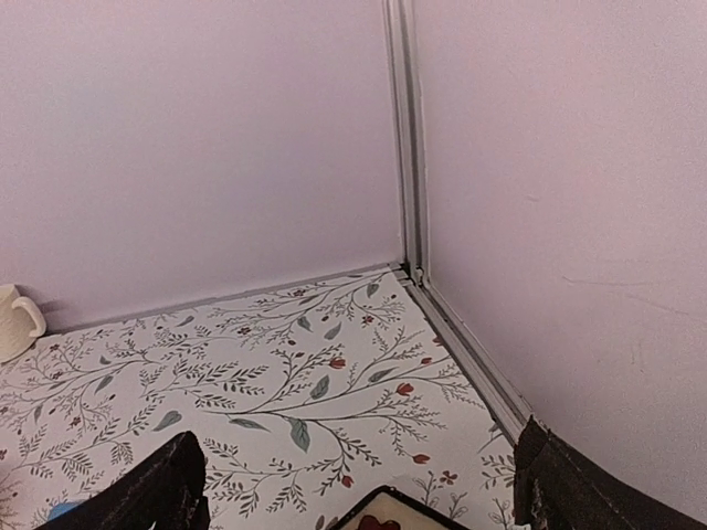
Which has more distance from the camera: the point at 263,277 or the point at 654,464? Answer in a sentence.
Out of the point at 654,464 and the point at 263,277, the one further from the camera is the point at 263,277.
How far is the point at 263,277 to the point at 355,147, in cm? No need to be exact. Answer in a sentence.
The distance from the point at 263,277 to the point at 355,147 is 22 centimetres.
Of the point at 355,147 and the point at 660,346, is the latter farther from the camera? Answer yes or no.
No
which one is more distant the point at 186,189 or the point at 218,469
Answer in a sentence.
Depth comparison of the point at 186,189 and the point at 218,469: the farther is the point at 186,189.
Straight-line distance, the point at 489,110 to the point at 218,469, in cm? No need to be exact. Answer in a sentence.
The 3D distance between the point at 489,110 and the point at 218,469 comes to 38 centimetres.
